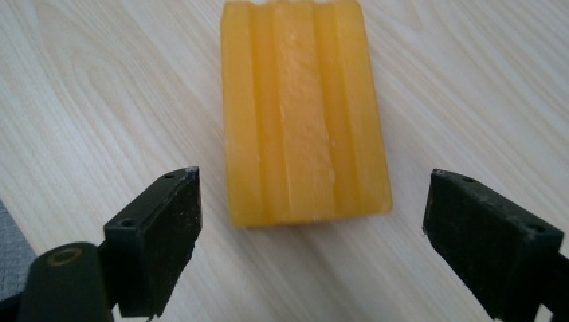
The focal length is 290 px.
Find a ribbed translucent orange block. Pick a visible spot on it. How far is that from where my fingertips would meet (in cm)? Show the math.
Where the fingertips would meet: at (307, 177), depth: about 11.2 cm
Ribbed translucent orange block: at (309, 176), depth: about 12.4 cm
Ahead = object depth - fingertip depth = 12.4 - 11.2 = 1.2 cm
Right of the fingertips: about 0.2 cm
Down from the fingertips: about 0.0 cm
Distance = sqrt(ahead^2 + right^2 + down^2) = sqrt(1.2^2 + 0.2^2 + 0.0^2) = 1.2 cm
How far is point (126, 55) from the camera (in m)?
0.162
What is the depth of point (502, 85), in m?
0.171
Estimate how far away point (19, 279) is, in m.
0.137
